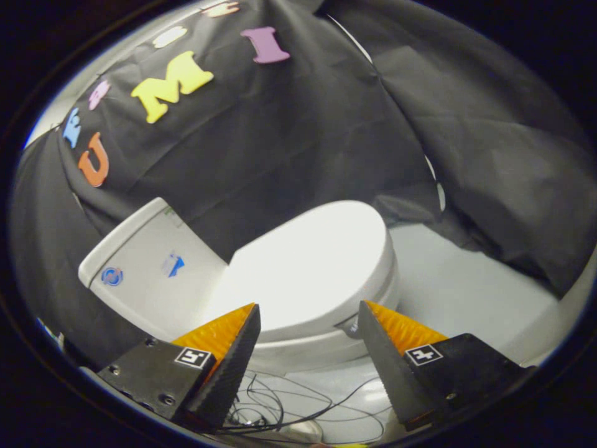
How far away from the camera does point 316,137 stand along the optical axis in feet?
2.947

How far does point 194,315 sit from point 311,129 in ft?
3.184

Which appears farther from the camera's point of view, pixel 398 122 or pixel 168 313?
pixel 398 122

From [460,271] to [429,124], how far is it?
26.18 inches

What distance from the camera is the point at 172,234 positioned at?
510mm

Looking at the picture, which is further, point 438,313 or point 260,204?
point 260,204

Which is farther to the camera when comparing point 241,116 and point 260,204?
point 260,204

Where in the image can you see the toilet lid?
[314,264]

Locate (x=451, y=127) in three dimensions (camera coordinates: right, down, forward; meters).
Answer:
(0.521, -0.392, 0.452)

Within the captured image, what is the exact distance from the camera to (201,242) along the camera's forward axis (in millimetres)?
611

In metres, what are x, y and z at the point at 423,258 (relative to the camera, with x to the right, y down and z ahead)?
(0.533, 0.169, 0.724)

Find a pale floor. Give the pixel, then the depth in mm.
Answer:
(466, 293), 456 mm

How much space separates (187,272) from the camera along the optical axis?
48.6cm

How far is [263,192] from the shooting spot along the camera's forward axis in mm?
1031

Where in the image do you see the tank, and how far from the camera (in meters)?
(148, 267), 0.376 meters

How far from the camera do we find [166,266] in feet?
1.418

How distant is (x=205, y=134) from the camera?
31.33 inches

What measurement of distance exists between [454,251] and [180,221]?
3.489 feet

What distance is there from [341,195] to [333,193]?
0.050 meters

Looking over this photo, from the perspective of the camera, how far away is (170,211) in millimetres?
546
